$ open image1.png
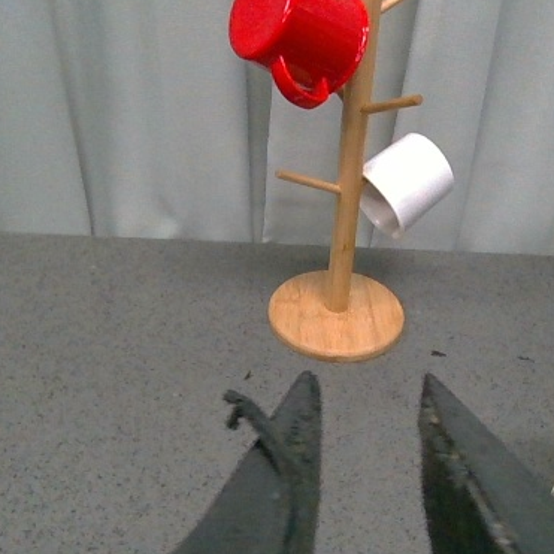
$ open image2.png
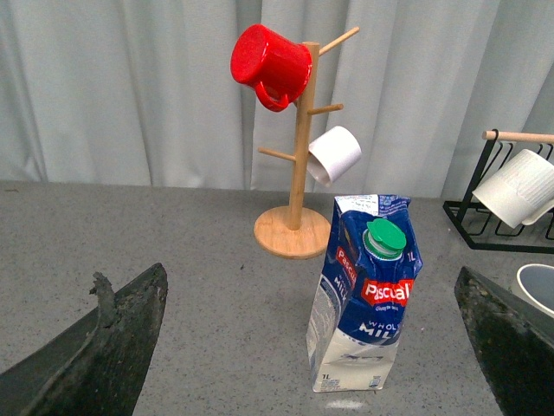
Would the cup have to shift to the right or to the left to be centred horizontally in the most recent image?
Left
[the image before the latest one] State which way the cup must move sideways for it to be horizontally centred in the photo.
Left
